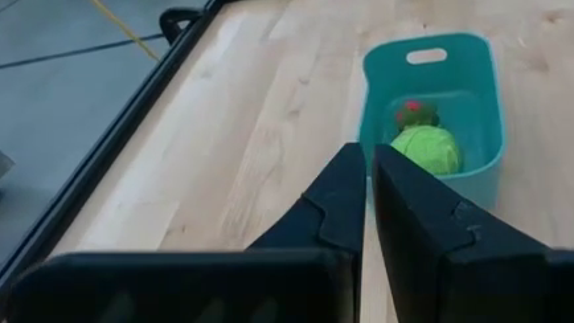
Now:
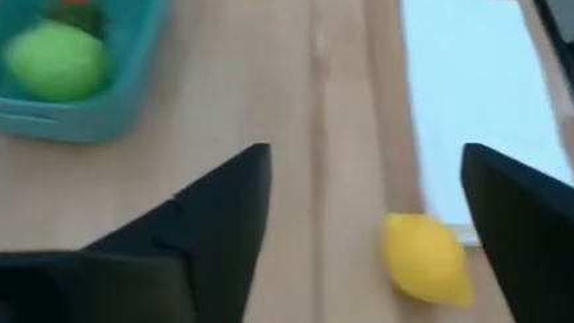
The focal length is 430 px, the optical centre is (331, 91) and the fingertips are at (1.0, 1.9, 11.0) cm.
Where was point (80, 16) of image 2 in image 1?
[426, 118]
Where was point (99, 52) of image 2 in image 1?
[452, 141]
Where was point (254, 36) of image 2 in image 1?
[571, 106]
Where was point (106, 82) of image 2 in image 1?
[462, 164]
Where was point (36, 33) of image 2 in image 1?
[404, 134]
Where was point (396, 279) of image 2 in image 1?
out of view
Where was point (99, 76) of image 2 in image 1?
[458, 159]
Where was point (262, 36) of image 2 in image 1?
out of view
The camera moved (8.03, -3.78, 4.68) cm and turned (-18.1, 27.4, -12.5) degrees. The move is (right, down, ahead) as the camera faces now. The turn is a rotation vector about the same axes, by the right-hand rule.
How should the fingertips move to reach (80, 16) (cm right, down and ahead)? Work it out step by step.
Same point in image 1: (426, 118)
Lens distortion: small
Without the rotation = (426, 118) rotated by (18.1, -27.4, 12.5) degrees = (223, -25)
Shift in x = 223 − 80 = 143 px
Pixels from centre = 223 − 331 = -108 px
Depth = (focal length × move right − pixels from centre × move ahead) / shift = (430 × 8.03 − (-108) × 4.68) / 143 = (3452.9 − (-505.44)) / 143 = 3958.34 / 143 = 27.7 cm
Right of the camera ≈ -16.4 cm
Down from the camera ≈ -4.9 cm
Offset = (right, down, depth) − fingertips = (-16.4, -4.9, 27.7) − (1.0, 1.9, 11.0) = (-17.4, -6.8, 16.7) cm
Between the fingers? no
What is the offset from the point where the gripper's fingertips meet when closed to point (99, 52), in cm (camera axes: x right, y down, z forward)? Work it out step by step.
Same point in image 1: (452, 141)
Lens distortion: small
Without the rotation = (452, 141) rotated by (18.1, -27.4, 12.5) degrees = (244, 5)
Shift in x = 244 − 99 = 145 px
Pixels from centre = 244 − 331 = -87 px
Depth = (focal length × move right − pixels from centre × move ahead) / shift = (430 × 8.03 − (-87) × 4.68) / 145 = (3452.9 − (-407.16)) / 145 = 3860.06 / 145 = 26.6 cm
Right of the camera = (x − centre x) × depth / focal length = (99 − 331) × 26.6 / 430 = -14.4 cm
Down from the camera = (y − centre y) × depth / focal length = (52 − 91) × 26.6 / 430 = -2.4 cm
Offset = (right, down, depth) − fingertips = (-14.4, -2.4, 26.6) − (1.0, 1.9, 11.0) = (-15.4, -4.3, 15.6) cm
Between the fingers? no
